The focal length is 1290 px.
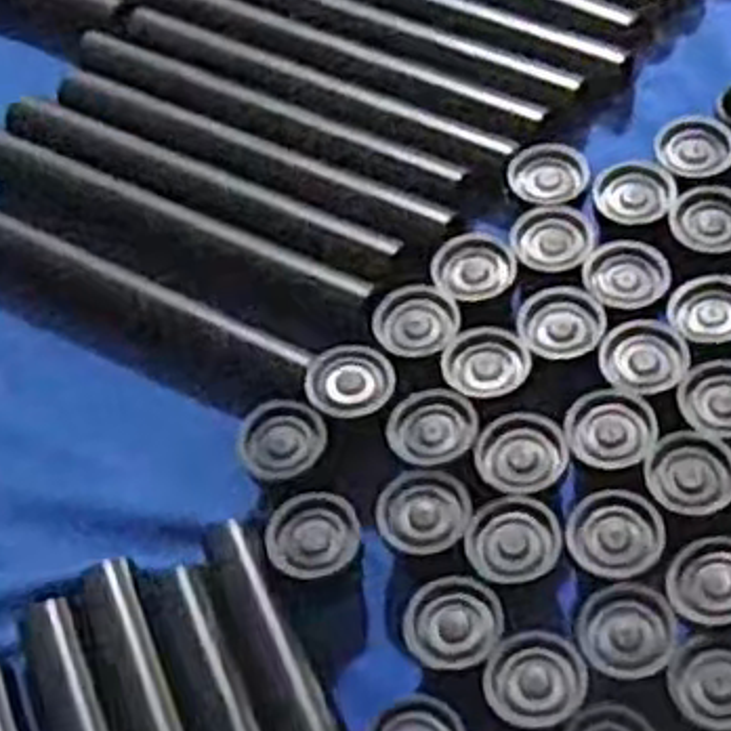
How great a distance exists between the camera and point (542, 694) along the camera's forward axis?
43.6 cm

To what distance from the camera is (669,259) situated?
53.3 cm

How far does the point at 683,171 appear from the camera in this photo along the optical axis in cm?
55.9

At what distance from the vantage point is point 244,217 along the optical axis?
0.59 meters

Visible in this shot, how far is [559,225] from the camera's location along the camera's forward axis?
55.2 cm

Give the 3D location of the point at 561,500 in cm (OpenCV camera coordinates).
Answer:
(7.4, 5.1, 48.0)

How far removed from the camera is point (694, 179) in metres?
0.56

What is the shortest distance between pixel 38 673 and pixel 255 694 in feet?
0.28

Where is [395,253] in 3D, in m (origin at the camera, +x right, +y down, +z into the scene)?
(0.013, -0.048, 0.560)

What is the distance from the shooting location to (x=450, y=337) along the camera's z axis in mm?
529

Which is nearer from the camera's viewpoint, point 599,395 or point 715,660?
point 715,660

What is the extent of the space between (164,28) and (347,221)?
0.545ft

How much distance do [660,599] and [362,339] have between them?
165mm

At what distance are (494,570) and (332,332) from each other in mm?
130

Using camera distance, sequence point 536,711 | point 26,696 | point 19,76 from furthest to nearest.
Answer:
point 19,76, point 26,696, point 536,711

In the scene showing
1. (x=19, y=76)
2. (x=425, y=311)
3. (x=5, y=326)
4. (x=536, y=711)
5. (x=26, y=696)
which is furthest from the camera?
(x=19, y=76)

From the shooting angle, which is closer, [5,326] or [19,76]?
[5,326]

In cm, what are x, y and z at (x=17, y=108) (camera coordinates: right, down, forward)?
(-16.9, -12.5, 65.6)

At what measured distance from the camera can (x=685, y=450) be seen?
1.585ft

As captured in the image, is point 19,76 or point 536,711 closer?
point 536,711

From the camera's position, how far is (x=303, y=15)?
667 mm

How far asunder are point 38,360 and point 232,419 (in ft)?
0.35

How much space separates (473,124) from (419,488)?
197 millimetres
